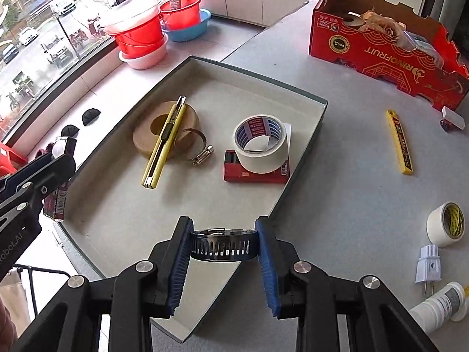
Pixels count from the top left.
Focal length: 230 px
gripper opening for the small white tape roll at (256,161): 5 cm
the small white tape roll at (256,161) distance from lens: 21 cm
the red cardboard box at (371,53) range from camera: 27 cm
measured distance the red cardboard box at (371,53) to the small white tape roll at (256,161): 27 cm
